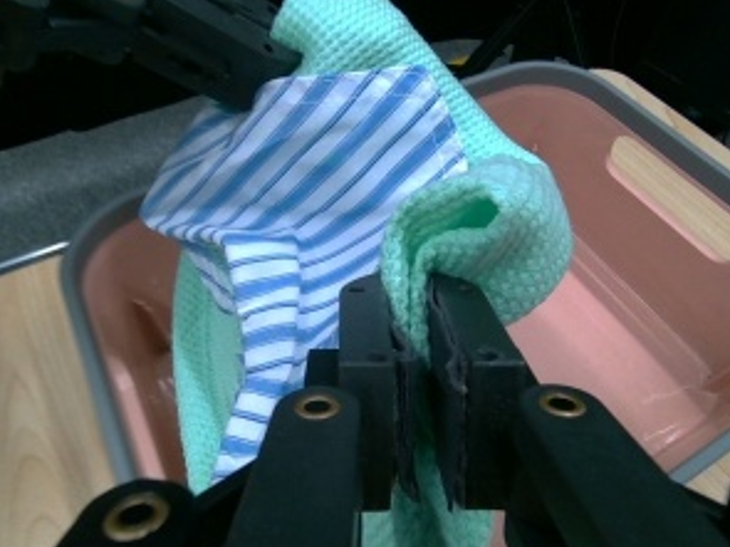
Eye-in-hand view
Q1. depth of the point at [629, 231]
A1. approximately 11.5in

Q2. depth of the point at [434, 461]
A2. approximately 3.5in

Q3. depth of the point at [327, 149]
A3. approximately 5.4in

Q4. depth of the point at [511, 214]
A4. approximately 3.8in

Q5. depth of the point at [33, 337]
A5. approximately 11.2in

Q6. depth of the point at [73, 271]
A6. approximately 7.9in

